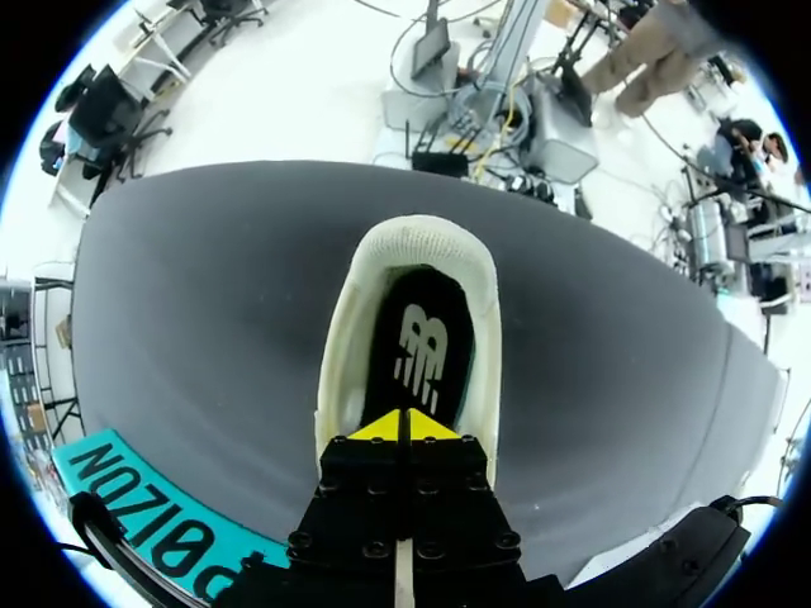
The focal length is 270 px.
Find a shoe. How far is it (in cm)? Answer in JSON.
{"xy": [415, 328], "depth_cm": 13.1}
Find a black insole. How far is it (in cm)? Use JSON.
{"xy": [421, 355], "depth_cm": 13.3}
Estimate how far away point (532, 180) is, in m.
0.798
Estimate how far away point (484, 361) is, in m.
0.106
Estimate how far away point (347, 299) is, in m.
0.108
